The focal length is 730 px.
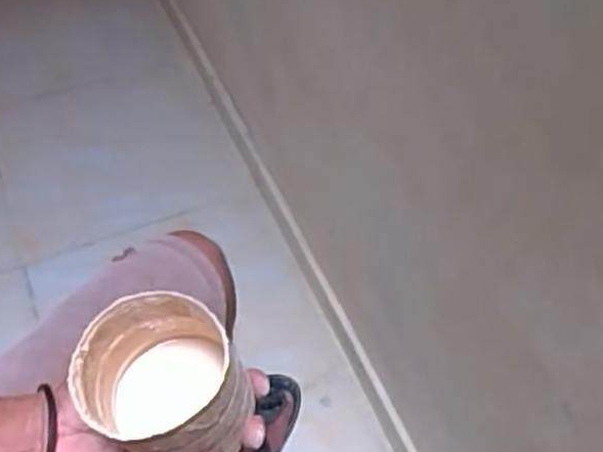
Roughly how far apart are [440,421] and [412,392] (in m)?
0.068

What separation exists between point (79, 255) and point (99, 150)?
0.779ft

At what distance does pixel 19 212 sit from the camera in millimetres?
1325

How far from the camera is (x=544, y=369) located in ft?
1.844

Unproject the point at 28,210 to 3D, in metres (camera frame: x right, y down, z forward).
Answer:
(-0.473, -0.030, 1.329)

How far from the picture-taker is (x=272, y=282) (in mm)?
1236

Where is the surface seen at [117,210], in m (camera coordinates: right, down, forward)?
(-0.322, -0.030, 1.328)

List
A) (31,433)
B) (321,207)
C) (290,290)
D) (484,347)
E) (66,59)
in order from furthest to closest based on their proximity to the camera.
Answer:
(66,59) → (290,290) → (321,207) → (484,347) → (31,433)

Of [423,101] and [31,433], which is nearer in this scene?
[31,433]

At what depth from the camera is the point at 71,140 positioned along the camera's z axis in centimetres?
142.4

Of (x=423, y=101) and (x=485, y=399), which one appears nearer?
(x=423, y=101)

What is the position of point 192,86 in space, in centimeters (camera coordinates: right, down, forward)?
(-22.0, -28.8, 151.6)

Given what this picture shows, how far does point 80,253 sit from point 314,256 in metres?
0.425

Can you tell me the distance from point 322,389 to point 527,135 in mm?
743

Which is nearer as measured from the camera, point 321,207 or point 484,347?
point 484,347

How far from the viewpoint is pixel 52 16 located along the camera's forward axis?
1681mm

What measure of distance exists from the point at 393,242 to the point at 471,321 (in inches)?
5.74

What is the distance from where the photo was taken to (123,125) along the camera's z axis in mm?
1442

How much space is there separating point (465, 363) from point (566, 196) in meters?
0.321

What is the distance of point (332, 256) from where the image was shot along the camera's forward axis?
1021mm

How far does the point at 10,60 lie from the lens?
1584mm

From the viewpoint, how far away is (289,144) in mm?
1020

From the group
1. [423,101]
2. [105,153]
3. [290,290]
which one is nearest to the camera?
[423,101]
